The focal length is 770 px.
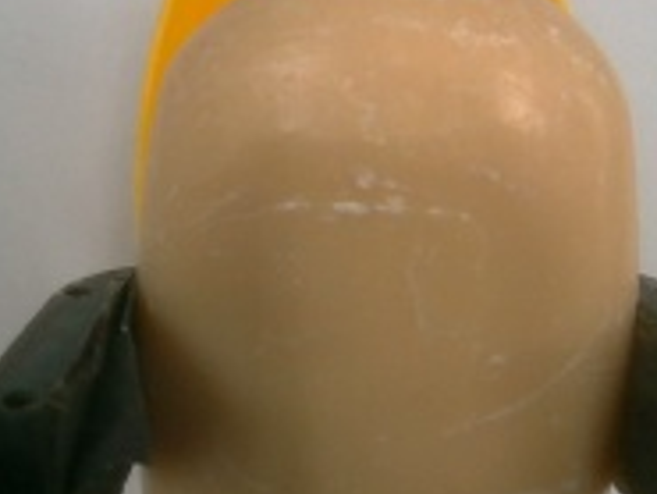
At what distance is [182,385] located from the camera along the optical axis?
0.08 m

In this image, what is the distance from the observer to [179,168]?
7.8cm

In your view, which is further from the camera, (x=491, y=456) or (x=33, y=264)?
(x=33, y=264)

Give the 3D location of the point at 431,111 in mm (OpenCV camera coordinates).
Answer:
(9, -12, 72)

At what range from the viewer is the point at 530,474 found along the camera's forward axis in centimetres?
8.1

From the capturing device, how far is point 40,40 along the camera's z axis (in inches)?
6.70

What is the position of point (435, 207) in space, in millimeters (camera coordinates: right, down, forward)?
(10, -4, 73)

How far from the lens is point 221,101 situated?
74 mm

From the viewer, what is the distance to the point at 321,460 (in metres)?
0.08

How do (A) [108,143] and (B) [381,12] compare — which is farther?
(A) [108,143]

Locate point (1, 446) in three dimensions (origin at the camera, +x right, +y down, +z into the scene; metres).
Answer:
(-0.027, 0.017, 0.063)

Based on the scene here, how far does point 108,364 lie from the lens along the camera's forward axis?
3.16 inches

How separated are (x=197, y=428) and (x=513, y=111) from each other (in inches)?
1.81

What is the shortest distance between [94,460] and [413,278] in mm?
36

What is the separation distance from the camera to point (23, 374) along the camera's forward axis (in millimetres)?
68

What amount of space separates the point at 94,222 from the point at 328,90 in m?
0.12

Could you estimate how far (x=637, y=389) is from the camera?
87 mm

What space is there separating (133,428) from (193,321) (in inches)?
0.61

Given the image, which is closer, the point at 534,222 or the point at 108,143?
the point at 534,222

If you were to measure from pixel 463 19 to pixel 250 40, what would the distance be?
0.067 ft
